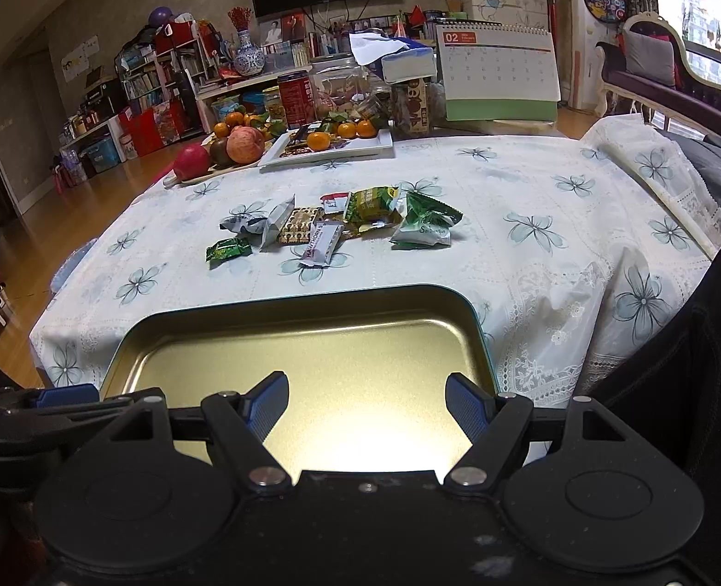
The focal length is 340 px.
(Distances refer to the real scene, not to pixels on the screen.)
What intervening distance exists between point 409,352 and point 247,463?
0.21 metres

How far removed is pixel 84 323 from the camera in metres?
0.35

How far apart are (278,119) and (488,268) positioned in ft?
2.18

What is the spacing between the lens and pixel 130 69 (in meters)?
2.16

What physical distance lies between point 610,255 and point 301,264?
320mm

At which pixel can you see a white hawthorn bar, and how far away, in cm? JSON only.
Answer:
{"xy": [321, 244], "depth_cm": 36.6}

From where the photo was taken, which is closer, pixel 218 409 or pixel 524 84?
pixel 218 409

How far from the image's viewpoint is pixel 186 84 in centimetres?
226.8

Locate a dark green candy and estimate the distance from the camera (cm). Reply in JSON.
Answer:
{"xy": [228, 250], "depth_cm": 39.4}

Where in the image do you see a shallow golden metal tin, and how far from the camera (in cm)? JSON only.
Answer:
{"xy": [287, 309], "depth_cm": 28.0}

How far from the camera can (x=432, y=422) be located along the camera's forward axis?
0.695ft

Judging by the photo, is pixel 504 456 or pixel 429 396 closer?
pixel 504 456

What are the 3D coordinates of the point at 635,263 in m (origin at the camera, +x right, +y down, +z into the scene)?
(0.273, -0.030, 0.260)

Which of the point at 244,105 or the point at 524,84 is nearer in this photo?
the point at 524,84

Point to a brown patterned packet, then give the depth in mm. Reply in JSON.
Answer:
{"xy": [299, 225], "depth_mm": 399}

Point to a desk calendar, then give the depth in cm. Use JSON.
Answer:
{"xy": [500, 74], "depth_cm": 54.3}

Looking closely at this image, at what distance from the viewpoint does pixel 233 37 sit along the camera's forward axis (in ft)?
7.15

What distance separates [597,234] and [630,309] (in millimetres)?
111

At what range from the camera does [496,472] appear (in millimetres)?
54

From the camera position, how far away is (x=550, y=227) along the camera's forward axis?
357 mm

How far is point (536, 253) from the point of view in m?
0.31

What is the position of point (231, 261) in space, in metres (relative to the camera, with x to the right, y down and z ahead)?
(-0.157, -0.038, 0.396)

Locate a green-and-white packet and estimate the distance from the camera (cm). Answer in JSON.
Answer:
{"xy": [426, 221], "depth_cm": 35.5}
